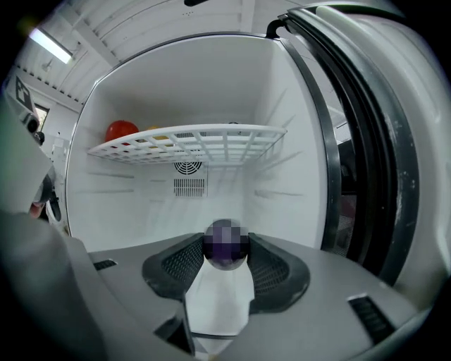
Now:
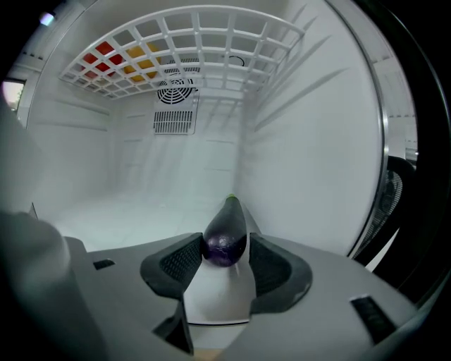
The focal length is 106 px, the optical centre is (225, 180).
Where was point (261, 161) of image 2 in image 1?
[260, 224]
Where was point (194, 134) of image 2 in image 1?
[207, 197]
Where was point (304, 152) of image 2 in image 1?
[280, 234]
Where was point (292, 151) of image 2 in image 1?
[275, 230]
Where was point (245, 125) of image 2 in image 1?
[247, 187]
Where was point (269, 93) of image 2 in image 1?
[262, 169]
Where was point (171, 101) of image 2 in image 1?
[186, 172]
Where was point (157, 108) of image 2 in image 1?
[175, 176]
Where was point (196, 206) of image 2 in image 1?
hidden
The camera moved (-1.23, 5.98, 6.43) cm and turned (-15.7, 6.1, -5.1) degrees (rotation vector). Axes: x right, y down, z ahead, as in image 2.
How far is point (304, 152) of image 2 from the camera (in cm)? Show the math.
Same point in image 1: (280, 234)
Lens distortion: too large to triangulate
Depth ≈ 7.1 cm
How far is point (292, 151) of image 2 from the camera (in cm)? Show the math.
Same point in image 1: (275, 230)
Lens distortion: too large to triangulate
Depth ≈ 8.4 cm
